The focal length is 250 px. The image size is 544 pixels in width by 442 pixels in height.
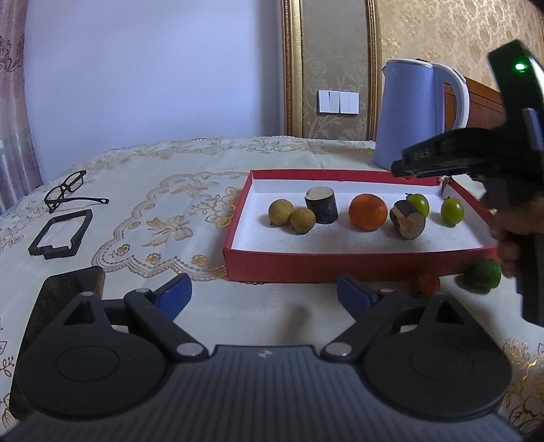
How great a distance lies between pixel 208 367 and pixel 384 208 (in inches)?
10.21

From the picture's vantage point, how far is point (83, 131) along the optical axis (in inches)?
34.25

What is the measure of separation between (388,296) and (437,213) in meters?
0.282

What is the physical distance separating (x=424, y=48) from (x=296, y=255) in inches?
50.79

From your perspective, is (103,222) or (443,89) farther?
(443,89)

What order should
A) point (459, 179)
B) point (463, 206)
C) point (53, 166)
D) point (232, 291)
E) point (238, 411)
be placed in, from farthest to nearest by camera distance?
point (53, 166)
point (459, 179)
point (463, 206)
point (232, 291)
point (238, 411)

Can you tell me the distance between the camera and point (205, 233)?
0.276 meters

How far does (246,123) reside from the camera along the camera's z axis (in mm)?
979

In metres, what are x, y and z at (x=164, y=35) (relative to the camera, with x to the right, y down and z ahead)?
(-0.397, -0.710, 0.762)

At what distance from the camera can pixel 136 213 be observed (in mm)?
327

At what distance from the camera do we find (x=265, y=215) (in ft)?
1.008

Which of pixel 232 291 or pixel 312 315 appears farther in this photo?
pixel 232 291

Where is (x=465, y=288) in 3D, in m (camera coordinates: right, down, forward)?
(0.189, 0.070, 0.175)

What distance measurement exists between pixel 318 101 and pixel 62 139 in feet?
3.781

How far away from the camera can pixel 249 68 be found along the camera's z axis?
87.7 cm

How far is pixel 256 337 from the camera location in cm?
16.0

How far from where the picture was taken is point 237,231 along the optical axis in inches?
10.11

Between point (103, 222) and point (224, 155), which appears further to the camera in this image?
point (224, 155)

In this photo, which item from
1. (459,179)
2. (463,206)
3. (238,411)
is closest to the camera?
(238,411)

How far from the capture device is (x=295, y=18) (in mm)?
710

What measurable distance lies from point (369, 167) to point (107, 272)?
0.476 meters

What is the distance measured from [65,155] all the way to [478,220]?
55.80 inches

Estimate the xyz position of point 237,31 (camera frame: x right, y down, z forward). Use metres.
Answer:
(-0.106, -0.719, 0.798)
